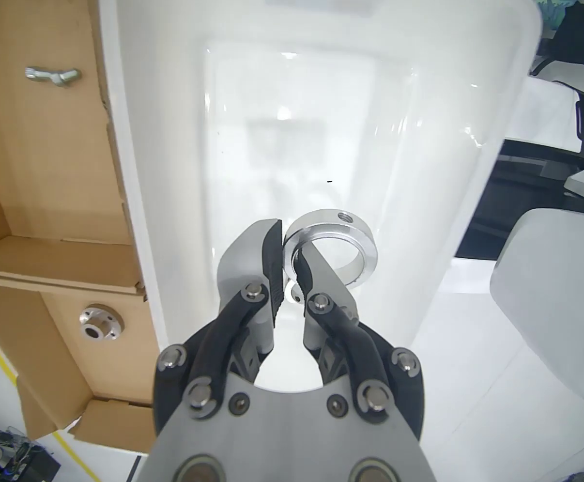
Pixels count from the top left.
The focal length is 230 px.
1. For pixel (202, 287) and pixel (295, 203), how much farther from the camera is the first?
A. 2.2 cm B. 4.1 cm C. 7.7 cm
B
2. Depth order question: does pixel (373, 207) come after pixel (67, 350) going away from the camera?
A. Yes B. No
B
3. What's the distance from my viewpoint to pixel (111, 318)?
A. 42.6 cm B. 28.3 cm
B
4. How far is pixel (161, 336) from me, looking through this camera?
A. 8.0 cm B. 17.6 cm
B
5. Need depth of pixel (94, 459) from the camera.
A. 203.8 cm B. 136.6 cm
A
